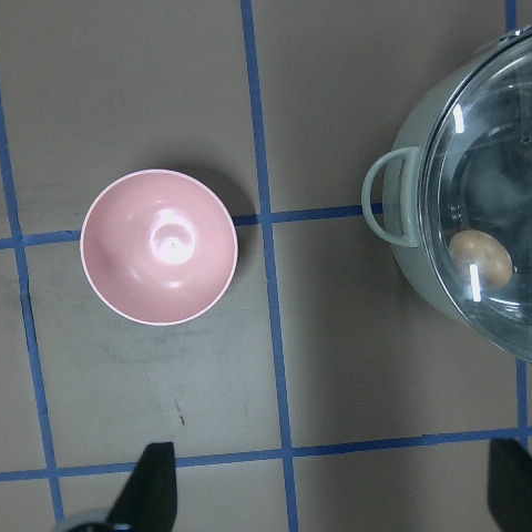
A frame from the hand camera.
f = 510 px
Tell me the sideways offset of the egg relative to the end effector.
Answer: right 0.140 metres
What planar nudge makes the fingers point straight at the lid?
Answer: right 0.201 metres and up 0.074 metres
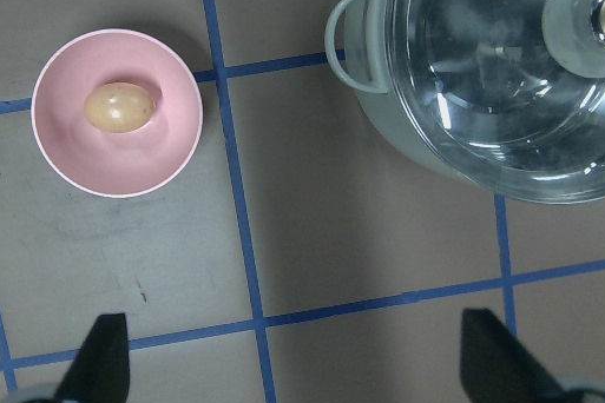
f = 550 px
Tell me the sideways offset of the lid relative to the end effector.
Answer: right 0.202 metres
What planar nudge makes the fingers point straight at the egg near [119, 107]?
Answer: left 0.115 metres and up 0.044 metres
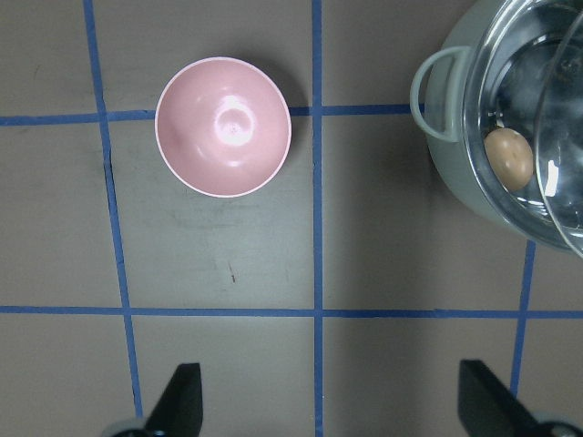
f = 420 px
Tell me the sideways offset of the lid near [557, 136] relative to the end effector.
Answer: right 0.241 metres
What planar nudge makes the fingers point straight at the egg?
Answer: right 0.181 metres and up 0.096 metres
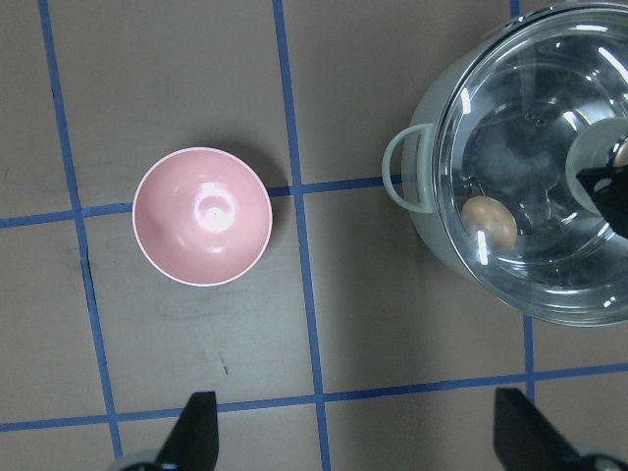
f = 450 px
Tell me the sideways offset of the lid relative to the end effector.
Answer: right 0.183 metres
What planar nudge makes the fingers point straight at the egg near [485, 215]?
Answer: right 0.142 metres and up 0.050 metres
